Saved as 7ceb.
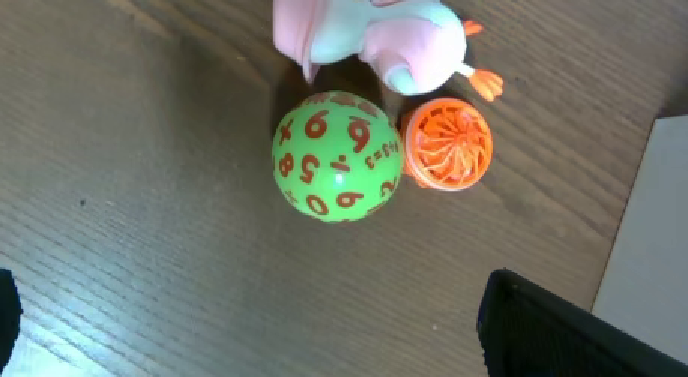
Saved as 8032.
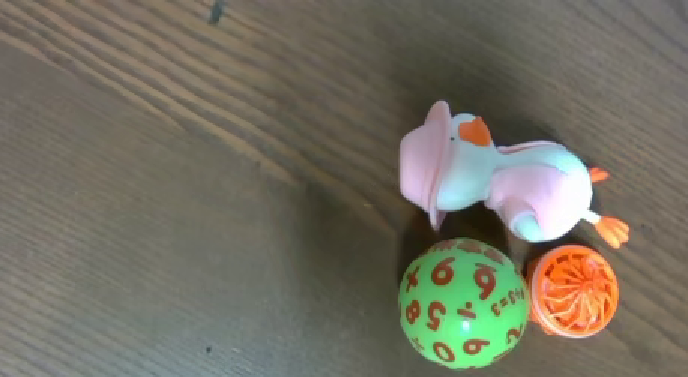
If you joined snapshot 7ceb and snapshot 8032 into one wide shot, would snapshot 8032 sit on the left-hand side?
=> yes
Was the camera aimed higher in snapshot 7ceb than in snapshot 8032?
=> no
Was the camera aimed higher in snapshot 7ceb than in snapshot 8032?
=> no
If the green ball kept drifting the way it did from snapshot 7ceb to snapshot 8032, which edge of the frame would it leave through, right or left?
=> right
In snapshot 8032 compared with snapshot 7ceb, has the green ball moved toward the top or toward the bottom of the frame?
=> toward the bottom
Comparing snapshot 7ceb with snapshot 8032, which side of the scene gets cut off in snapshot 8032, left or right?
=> right
